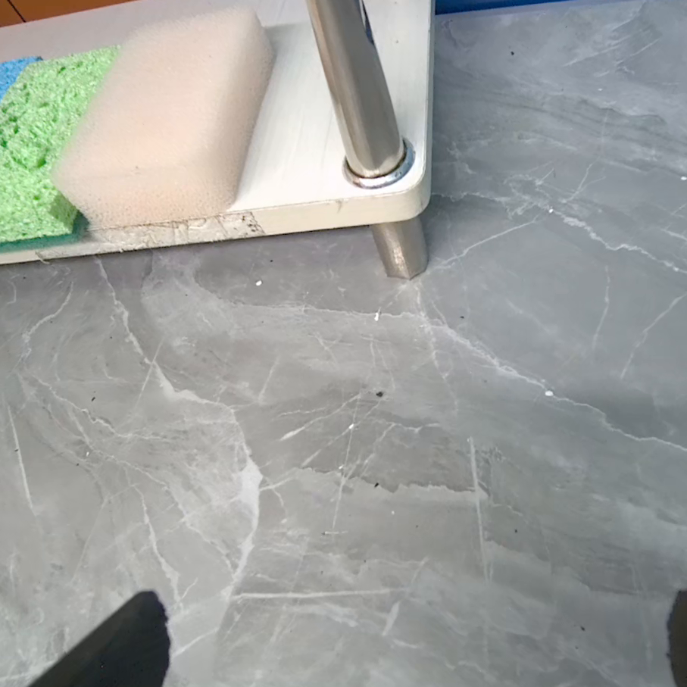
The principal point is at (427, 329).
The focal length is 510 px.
Operator: Assuming the axes x forward, y left, z up, what is the location of the smooth pale sponge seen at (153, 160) in cm relative to the camera?
Robot: [20.6, 10.6, 6.2]
